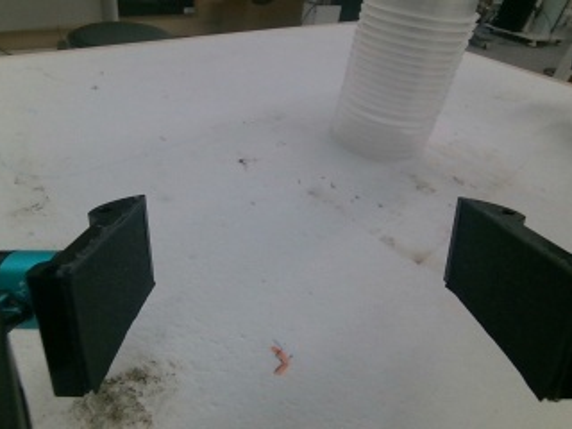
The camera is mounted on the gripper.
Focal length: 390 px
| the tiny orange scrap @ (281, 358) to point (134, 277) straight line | 7.2 cm. |
